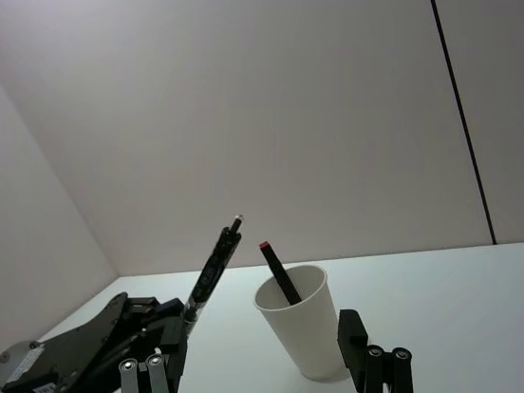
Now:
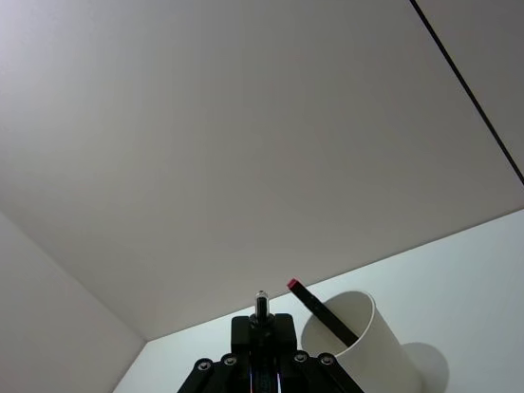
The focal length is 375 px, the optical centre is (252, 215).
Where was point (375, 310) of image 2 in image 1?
[324, 283]
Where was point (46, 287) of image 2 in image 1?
[42, 197]
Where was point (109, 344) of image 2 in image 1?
[84, 267]
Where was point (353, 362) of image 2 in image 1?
[289, 318]
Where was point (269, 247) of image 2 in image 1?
[254, 218]
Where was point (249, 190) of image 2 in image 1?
[252, 160]
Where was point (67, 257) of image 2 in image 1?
[69, 176]
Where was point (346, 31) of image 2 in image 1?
[377, 42]
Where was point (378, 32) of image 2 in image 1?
[404, 52]
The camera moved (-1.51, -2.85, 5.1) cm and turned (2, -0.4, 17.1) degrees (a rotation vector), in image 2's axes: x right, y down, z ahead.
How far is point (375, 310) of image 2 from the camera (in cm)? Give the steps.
Match in image 1: (324, 283)
Lens distortion: small
Without the rotation = (324, 283) rotated by (-2, 0.4, -17.1) degrees = (346, 272)
Shift in y = 272 − 310 = -38 px
Pixels from centre = 272 − 215 = 57 px
Depth = (focal length × move down − pixels from centre × move ahead) ÷ shift = (375 × (-2.85) − 57 × 5.1) ÷ (-38) = (-1068.75 − 290.7) ÷ (-38) = -1359.45 ÷ (-38) = 35.8 cm
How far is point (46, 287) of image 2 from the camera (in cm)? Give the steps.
Match in image 1: (42, 197)
Lens distortion: small
Without the rotation = (42, 197) rotated by (-2, 0.4, -17.1) degrees = (51, 272)
Shift in y = 272 − 287 = -15 px
Pixels from centre = 272 − 215 = 57 px
Depth = (focal length × move down − pixels from centre × move ahead) ÷ shift = (375 × (-2.85) − 57 × 5.1) ÷ (-15) = (-1068.75 − 290.7) ÷ (-15) = -1359.45 ÷ (-15) = 90.6 cm
